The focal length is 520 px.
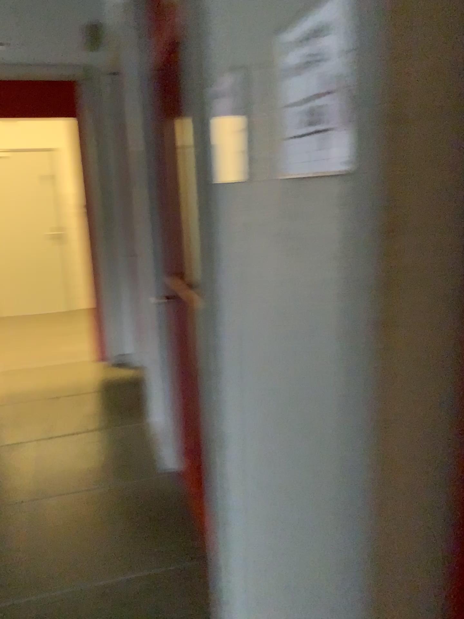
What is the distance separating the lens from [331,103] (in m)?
0.64

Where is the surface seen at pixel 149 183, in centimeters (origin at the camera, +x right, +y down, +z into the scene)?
(-31, -46, 200)

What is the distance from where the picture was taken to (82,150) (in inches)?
166

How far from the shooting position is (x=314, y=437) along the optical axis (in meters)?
0.74

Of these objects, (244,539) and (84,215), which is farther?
(84,215)

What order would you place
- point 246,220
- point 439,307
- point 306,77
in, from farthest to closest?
point 246,220
point 306,77
point 439,307

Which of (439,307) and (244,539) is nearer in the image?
(439,307)

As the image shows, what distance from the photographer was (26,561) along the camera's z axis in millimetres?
2131

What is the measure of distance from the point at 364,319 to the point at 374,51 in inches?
12.8

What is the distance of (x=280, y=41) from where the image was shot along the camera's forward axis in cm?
70

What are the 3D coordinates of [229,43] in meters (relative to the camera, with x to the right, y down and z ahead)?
(0.00, -0.45, 0.89)

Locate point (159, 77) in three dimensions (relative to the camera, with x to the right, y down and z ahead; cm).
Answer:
(-20, -64, 147)

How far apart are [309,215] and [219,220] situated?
1.19 ft

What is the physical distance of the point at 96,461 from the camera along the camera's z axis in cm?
290

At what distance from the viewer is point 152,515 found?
7.87ft

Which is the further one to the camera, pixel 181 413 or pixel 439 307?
pixel 181 413

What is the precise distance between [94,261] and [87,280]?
0.62ft

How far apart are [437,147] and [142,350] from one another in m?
2.30

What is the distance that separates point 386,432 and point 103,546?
1.93 metres

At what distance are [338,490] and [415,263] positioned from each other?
0.30 m

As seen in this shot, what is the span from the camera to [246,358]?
98 cm

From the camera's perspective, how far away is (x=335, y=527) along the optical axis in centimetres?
65

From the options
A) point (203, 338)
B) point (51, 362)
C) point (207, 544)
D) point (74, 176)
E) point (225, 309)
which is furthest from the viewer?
point (51, 362)
